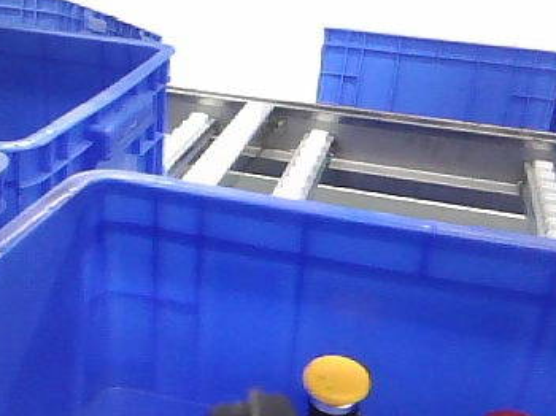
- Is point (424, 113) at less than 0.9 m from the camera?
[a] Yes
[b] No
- [b]
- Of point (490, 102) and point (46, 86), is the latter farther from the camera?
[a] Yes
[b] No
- [b]
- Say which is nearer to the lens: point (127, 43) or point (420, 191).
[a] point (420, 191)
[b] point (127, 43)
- [b]
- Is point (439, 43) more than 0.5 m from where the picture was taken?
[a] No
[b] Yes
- [b]
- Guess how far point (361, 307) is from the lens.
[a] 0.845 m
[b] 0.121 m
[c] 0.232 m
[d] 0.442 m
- [d]
